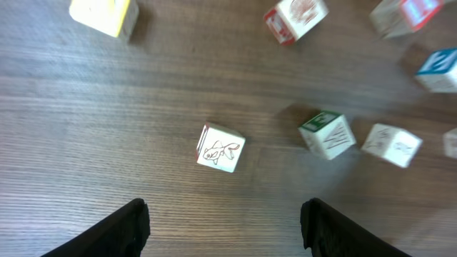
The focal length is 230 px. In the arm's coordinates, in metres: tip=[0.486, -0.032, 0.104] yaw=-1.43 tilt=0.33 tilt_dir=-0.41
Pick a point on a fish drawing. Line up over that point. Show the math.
Fish drawing: at (219, 150)
Where the gripper would land: (208, 154)
Error right in the image ≈ 0.008 m
Error up in the image ≈ 0.003 m
Image right, in the arm's axes = (cos(yaw), sin(yaw)) = (cos(-1.43), sin(-1.43)) = (0.140, -0.990)
Image up, in the arm's axes = (-sin(yaw), cos(yaw)) = (0.990, 0.140)
Move = error right · image right + error up · image up = 0.008 · (0.140, -0.990) + 0.003 · (0.990, 0.140) = (0.004, -0.007) m
Target = tip + move = (0.486, -0.032) + (0.004, -0.007) = (0.490, -0.039) m
Distance to move = √(0.004² + (-0.007)²) = 0.008 m
Lined up already (within 0.02 m)? 0.008 < 0.02, so yes
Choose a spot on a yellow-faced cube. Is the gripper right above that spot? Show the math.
Yellow-faced cube: at (108, 15)
Where the gripper would land: (208, 154)
Error right in the image ≈ -0.063 m
Error up in the image ≈ 0.095 m
Image right, in the arm's axes = (cos(yaw), sin(yaw)) = (cos(-1.43), sin(-1.43)) = (0.140, -0.990)
Image up, in the arm's axes = (-sin(yaw), cos(yaw)) = (0.990, 0.140)
Move = error right · image right + error up · image up = -0.063 · (0.140, -0.990) + 0.095 · (0.990, 0.140) = (0.085, 0.076) m
Target = tip + move = (0.486, -0.032) + (0.085, 0.076) = (0.571, 0.044) m
Distance to move = √(0.085² + 0.076²) = 0.114 m
Lined up (within 0.02 m)? 0.114 ≥ 0.02, so no
